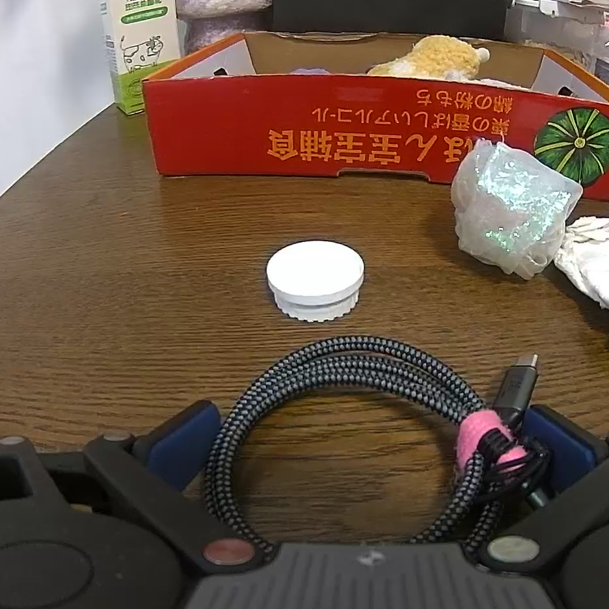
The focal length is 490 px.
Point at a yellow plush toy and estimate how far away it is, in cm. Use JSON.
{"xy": [438, 58], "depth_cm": 34.9}
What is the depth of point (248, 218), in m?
0.267
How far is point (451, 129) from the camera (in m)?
0.282
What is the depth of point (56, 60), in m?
0.539
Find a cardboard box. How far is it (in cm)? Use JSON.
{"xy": [229, 107], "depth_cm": 27.8}
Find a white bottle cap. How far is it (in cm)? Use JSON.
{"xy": [315, 281], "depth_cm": 19.4}
